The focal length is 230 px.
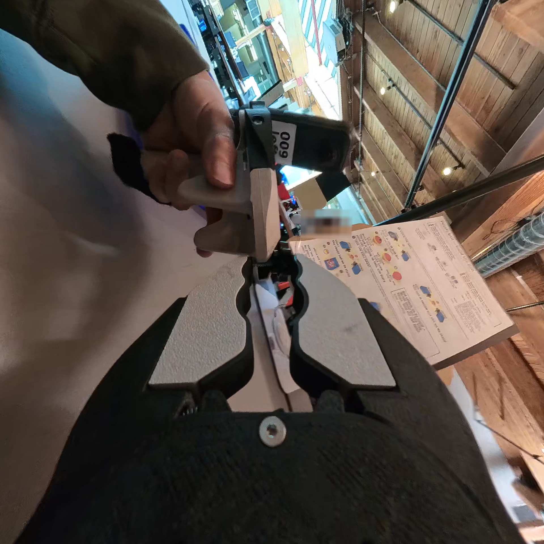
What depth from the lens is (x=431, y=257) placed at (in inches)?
19.83

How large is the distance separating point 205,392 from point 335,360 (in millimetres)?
38

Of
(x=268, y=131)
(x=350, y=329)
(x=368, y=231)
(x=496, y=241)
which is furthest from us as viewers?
(x=496, y=241)

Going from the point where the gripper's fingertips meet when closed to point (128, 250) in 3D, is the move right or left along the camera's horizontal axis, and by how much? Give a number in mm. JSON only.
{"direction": "left", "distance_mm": 126}

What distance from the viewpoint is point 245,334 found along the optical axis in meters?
0.08

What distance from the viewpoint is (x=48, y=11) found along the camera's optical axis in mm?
140

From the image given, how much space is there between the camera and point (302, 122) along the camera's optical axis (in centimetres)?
20.0

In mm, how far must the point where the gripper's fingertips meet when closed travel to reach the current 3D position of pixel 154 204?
196

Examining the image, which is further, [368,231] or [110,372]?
[368,231]

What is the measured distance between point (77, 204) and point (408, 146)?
582.7 centimetres

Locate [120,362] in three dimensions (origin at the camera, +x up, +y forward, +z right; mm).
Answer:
(-27, 68, -45)

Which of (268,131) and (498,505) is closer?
(498,505)

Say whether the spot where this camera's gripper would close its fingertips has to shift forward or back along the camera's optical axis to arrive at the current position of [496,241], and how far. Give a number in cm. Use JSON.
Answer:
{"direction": "forward", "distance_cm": 265.0}

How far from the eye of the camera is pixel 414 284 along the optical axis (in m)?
0.46

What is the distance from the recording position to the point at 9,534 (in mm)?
88

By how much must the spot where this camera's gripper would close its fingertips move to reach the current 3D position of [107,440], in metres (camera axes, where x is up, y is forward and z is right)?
(-0.046, -0.093, -0.037)

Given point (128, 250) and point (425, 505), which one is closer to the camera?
point (425, 505)

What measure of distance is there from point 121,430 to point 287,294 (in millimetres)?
472

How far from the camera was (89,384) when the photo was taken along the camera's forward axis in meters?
0.13

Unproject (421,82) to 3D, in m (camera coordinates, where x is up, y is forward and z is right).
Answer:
(2.901, 3.485, 2.286)

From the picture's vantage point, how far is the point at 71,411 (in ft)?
0.39

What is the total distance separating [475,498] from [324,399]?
0.103 ft

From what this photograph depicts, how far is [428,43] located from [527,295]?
392.3cm

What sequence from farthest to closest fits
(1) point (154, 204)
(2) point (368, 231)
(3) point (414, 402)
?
1. (2) point (368, 231)
2. (1) point (154, 204)
3. (3) point (414, 402)

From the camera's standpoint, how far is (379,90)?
192.82 inches

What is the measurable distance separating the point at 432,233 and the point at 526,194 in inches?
107.61

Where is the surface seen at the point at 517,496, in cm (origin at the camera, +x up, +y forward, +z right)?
(-452.5, 460.0, 494.8)
